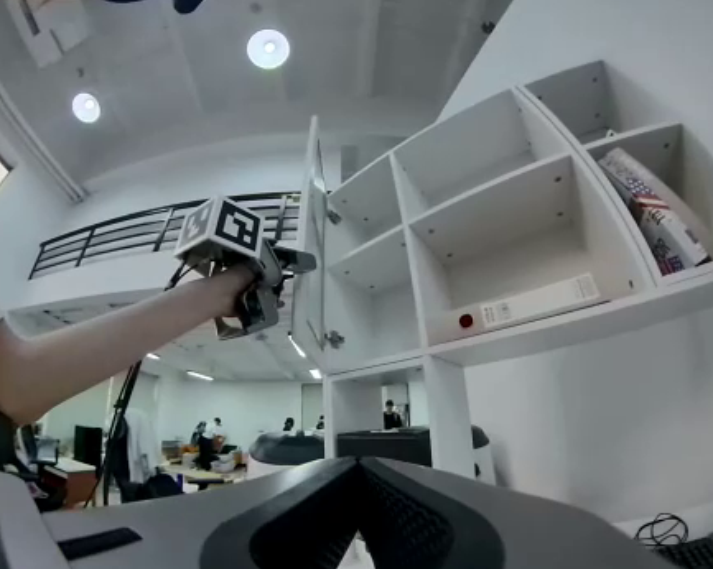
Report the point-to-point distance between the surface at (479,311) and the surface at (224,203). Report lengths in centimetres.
42
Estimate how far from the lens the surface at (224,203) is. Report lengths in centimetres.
28
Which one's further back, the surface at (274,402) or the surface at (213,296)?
surface at (274,402)
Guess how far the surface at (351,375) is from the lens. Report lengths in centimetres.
56
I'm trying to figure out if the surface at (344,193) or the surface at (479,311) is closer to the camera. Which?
surface at (479,311)
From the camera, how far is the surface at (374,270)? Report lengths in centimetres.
78
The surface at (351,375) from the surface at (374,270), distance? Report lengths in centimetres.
35
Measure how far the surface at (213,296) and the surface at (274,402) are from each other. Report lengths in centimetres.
632
